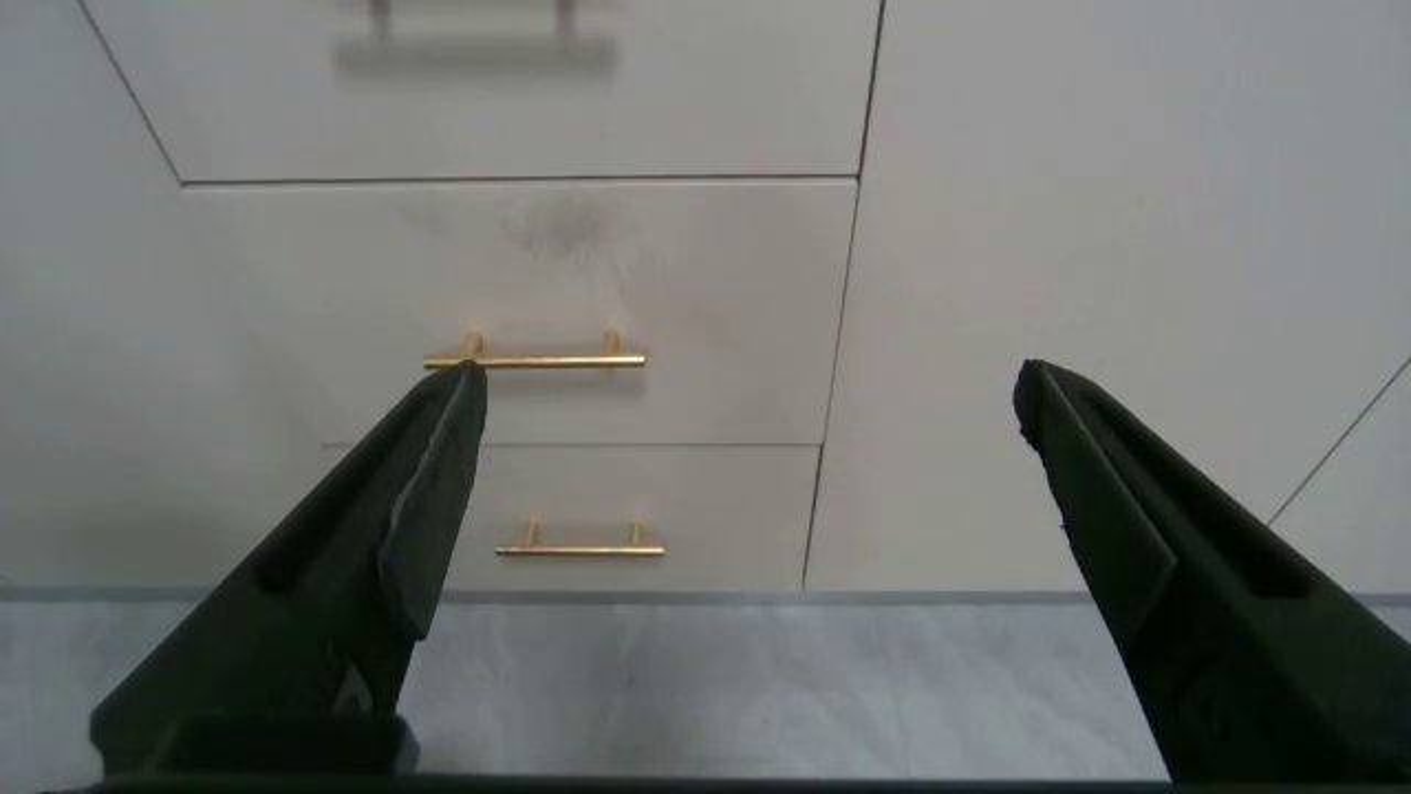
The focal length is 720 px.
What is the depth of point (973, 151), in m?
0.41
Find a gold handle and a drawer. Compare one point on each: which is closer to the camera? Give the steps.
Gold handle: at (532, 550), depth ≈ 66.3 cm
Drawer: at (684, 87), depth ≈ 38.3 cm
Comparison: 38.3 < 66.3
Closer to the camera: drawer
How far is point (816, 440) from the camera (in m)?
0.58
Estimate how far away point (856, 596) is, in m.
0.78
